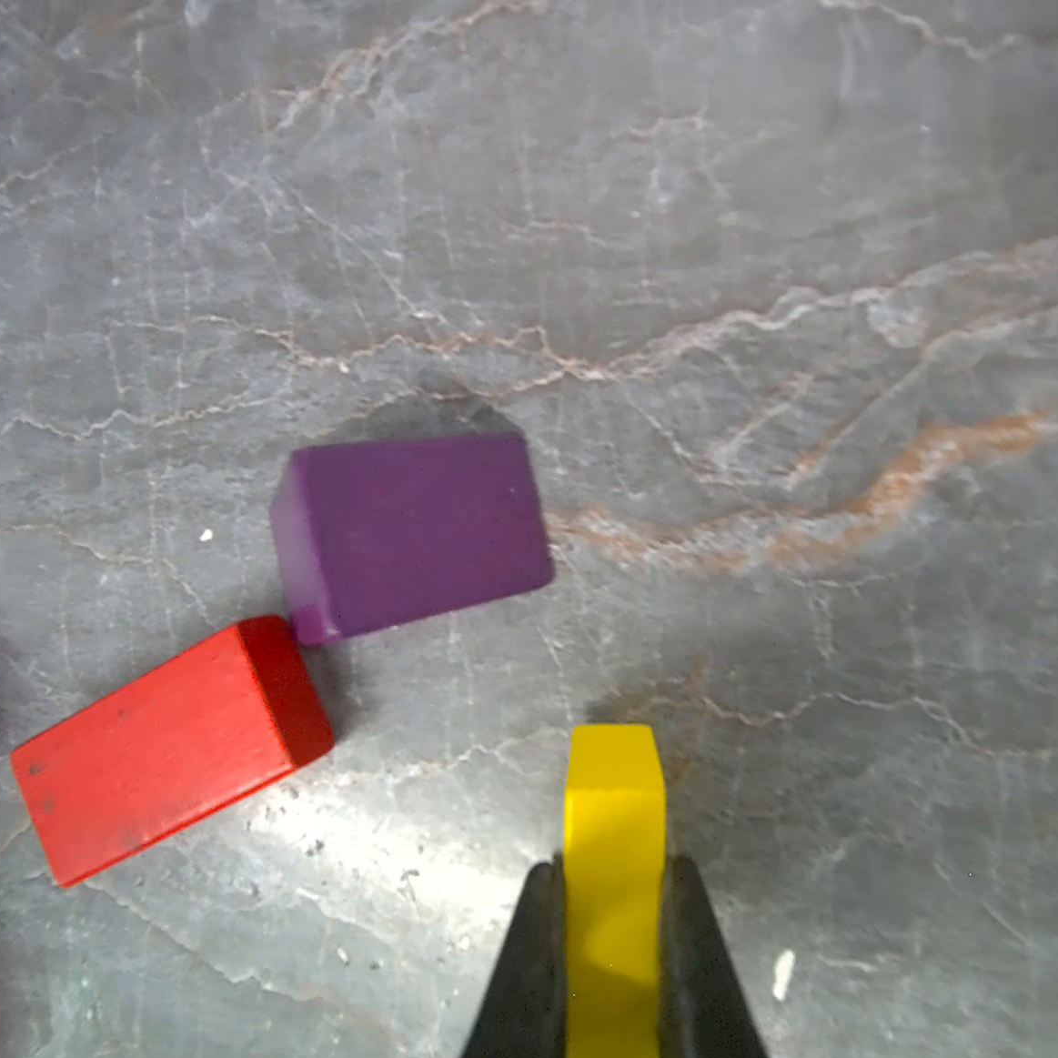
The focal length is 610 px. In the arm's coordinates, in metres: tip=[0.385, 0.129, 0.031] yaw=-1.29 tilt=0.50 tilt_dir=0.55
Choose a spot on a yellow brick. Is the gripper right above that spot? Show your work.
Yellow brick: pixel (614, 794)
Spot straight below the gripper: (612, 892)
Error right in the image ≈ 0.002 m
Error up in the image ≈ 0.016 m
Image right, in the arm's axes = (cos(yaw), sin(yaw)) = (cos(-1.29), sin(-1.29)) = (0.277, -0.961)
Image up, in the arm's axes = (-sin(yaw), cos(yaw)) = (0.961, 0.277)
Move = error right * image right + error up * image up = 0.002 * (0.277, -0.961) + 0.016 * (0.961, 0.277) = (0.016, 0.003) m
Goal = tip + move = (0.385, 0.129) + (0.016, 0.003) = (0.401, 0.132) m
Length of the move = sqrt(0.016^2 + 0.003^2) = 0.016 m
Lined up (within 0.02 m)? 0.016 < 0.02, so yes
